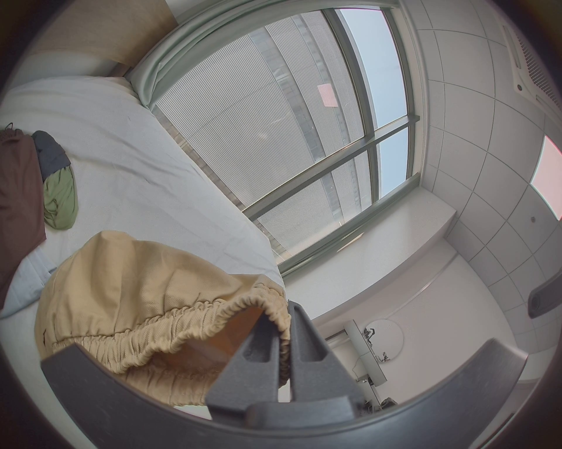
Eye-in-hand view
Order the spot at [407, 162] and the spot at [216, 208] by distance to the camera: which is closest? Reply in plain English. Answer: Comparing the spot at [407, 162] with the spot at [216, 208], the nearer to the camera is the spot at [216, 208].
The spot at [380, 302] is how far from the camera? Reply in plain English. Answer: Relative to the camera, the spot at [380, 302] sits at a depth of 196 cm.
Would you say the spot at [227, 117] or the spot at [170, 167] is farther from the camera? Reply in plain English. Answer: Between the spot at [227, 117] and the spot at [170, 167], the more distant from the lens is the spot at [227, 117].
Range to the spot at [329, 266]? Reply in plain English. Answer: The estimated depth of the spot at [329, 266] from the camera is 203 cm.
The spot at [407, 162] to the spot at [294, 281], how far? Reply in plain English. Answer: In the real scene, the spot at [407, 162] and the spot at [294, 281] are separated by 258 cm, point to point.
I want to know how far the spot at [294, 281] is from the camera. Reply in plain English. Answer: The spot at [294, 281] is at a depth of 212 cm.
